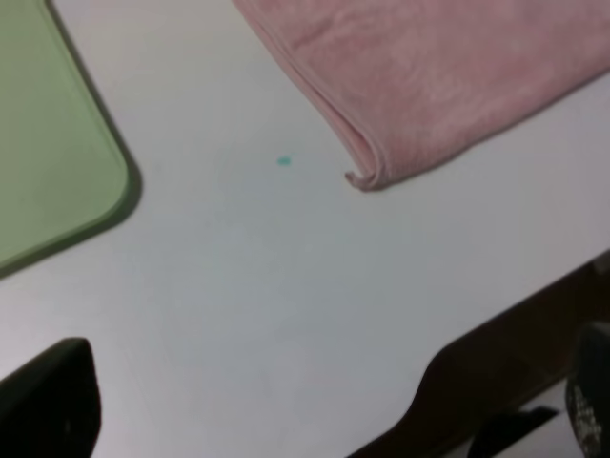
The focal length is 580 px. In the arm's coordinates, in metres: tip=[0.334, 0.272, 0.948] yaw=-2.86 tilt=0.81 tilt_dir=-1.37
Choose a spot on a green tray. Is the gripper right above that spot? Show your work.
Green tray: at (67, 172)
Spot straight below the gripper: (282, 438)
Gap right in the picture ≈ -0.140 m
Gap up in the picture ≈ 0.163 m
Picture right, in the arm's axes = (cos(yaw), sin(yaw)) = (cos(-2.86), sin(-2.86)) = (-0.961, -0.278)
Picture up, in the arm's axes = (-sin(yaw), cos(yaw)) = (0.278, -0.961)
Move = gap right * picture right + gap up * picture up = -0.140 * (-0.961, -0.278) + 0.163 * (0.278, -0.961) = (0.180, -0.118) m
New position = tip + move = (0.334, 0.272) + (0.180, -0.118) = (0.514, 0.154) m
Distance to move = sqrt(0.180^2 + (-0.118)^2) = 0.215 m
Lined up (within 0.02 m)? 0.215 >= 0.02, so no
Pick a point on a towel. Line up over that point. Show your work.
Towel: at (414, 80)
Spot straight below the gripper: (282, 438)
Gap right in the picture ≈ 0.093 m
Gap up in the picture ≈ 0.244 m
Picture right, in the arm's axes = (cos(yaw), sin(yaw)) = (cos(-2.86), sin(-2.86)) = (-0.961, -0.278)
Picture up, in the arm's axes = (-sin(yaw), cos(yaw)) = (0.278, -0.961)
Move = gap right * picture right + gap up * picture up = 0.093 * (-0.961, -0.278) + 0.244 * (0.278, -0.961) = (-0.022, -0.260) m
New position = tip + move = (0.334, 0.272) + (-0.022, -0.260) = (0.312, 0.012) m
Distance to move = sqrt((-0.022)^2 + (-0.260)^2) = 0.261 m
Lined up before moving (within 0.02 m)? 0.261 >= 0.02, so no
